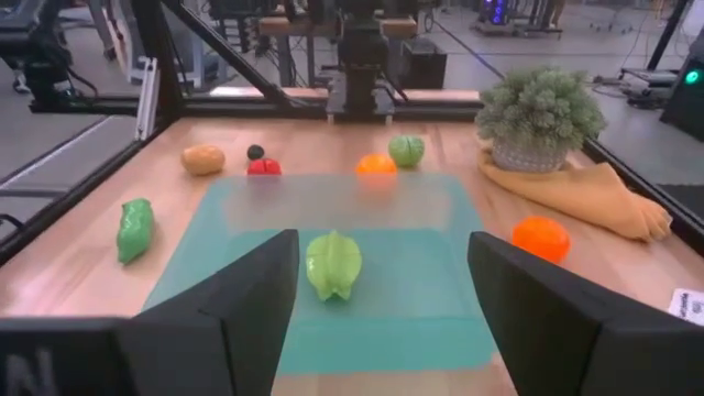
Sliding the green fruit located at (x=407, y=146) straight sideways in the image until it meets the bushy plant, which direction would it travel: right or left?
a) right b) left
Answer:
a
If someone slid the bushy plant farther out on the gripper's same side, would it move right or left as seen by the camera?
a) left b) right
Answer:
b
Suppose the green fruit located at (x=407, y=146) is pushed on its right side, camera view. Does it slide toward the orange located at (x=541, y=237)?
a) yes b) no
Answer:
b
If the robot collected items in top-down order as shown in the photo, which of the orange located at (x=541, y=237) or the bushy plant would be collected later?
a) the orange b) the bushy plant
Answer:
a
